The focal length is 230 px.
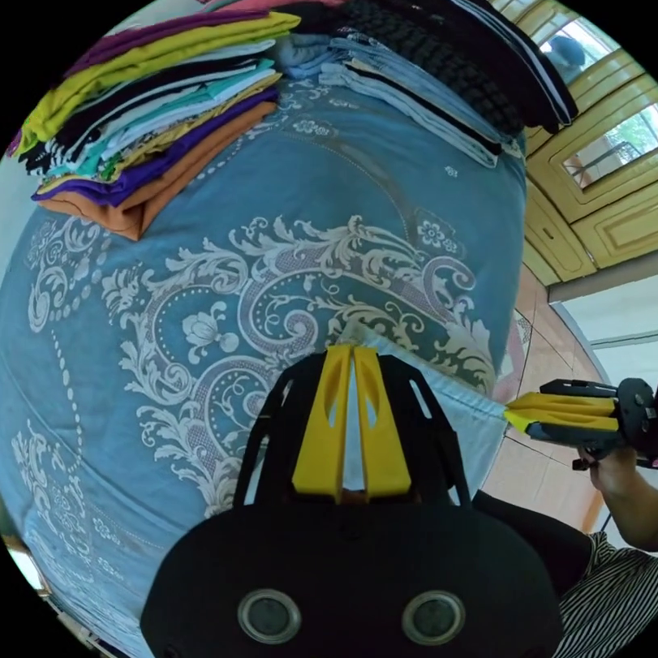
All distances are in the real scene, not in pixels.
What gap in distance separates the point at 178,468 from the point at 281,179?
51.1 centimetres

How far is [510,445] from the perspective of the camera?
1.278 metres

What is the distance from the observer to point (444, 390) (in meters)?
0.313

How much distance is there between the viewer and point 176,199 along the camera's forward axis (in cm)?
34.0

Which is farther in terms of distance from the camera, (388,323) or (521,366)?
(521,366)

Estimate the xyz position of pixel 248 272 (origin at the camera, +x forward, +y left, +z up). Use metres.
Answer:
(0.335, 0.122, 0.087)

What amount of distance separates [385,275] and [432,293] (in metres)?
0.089

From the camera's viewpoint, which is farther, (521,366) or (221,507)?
(521,366)

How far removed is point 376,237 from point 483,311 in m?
0.247

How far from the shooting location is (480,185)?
18.02 inches

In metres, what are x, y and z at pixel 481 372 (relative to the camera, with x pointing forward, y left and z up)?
(0.345, -0.272, -0.071)

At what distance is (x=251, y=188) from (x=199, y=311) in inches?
9.17

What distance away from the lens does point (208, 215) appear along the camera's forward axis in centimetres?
34.3

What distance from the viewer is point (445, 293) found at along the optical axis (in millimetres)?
371

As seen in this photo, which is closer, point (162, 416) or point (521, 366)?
point (162, 416)

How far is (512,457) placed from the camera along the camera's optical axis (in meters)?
1.264

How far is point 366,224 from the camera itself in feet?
1.236

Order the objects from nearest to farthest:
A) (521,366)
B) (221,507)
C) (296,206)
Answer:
(221,507)
(296,206)
(521,366)

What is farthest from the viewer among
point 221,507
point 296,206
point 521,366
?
point 521,366

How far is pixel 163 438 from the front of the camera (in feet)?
0.896

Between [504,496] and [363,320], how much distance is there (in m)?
2.119

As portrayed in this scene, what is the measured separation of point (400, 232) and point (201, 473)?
0.515m

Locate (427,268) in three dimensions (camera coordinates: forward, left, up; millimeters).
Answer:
(376, -171, 111)
